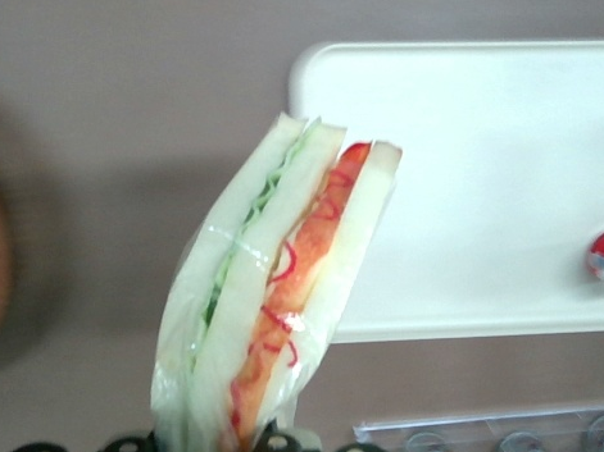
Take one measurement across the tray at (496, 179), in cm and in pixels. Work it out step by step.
True size ≈ 27.1 cm
Edge pixels: (493, 42), (498, 335)
Size in the image = √((498 − 493)² + (335 − 42)²) = 293 px
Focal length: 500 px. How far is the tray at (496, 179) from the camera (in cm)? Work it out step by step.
Depth = focal length × true size / size in the image = 500 × 27.1 / 293 = 46.2 cm
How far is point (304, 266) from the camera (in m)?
0.142
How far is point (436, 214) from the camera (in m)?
0.445
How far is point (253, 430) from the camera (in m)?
0.118
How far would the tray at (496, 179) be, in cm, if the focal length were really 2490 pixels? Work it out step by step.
Depth = focal length × true size / size in the image = 2490 × 27.1 / 293 = 230.3 cm
